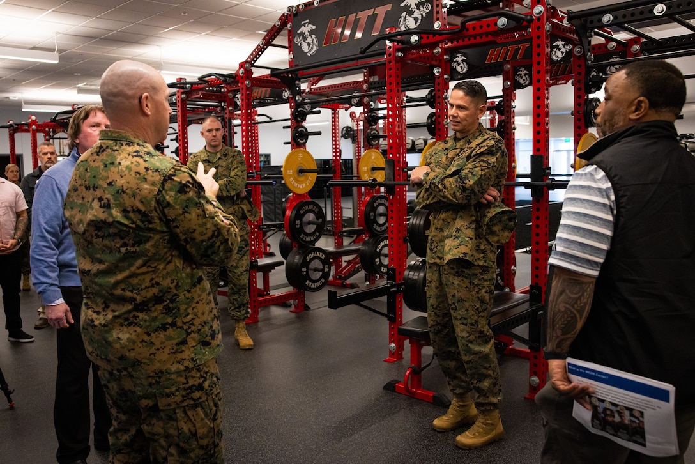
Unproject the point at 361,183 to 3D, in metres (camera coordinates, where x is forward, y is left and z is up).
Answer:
(3.37, -0.09, 0.31)

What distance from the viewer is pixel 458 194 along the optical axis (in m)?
2.50

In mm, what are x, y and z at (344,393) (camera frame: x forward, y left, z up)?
(3332, 18, -1028)

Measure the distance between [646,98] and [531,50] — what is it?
337 centimetres

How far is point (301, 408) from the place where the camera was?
3.13 meters

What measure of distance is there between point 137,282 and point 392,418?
1.99m

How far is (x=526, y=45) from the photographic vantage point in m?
4.25

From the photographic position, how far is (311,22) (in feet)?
15.0

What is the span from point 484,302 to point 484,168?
654 millimetres

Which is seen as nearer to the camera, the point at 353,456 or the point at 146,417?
the point at 146,417

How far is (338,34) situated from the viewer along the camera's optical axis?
436cm

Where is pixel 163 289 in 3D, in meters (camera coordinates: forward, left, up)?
(1.44, 0.51, -0.16)

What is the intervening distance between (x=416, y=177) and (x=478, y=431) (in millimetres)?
1321

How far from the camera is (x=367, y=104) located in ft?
19.3

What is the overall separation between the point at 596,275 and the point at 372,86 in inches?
193

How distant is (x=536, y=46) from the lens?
110 inches

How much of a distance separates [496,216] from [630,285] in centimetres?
134

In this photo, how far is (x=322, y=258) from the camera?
207 inches

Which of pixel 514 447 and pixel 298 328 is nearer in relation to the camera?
pixel 514 447

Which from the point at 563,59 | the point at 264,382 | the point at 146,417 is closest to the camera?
the point at 146,417

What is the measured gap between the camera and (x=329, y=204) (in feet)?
45.6

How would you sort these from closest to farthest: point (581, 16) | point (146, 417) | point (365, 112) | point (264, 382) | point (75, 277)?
point (146, 417) → point (75, 277) → point (581, 16) → point (264, 382) → point (365, 112)

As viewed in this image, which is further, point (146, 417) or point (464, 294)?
point (464, 294)
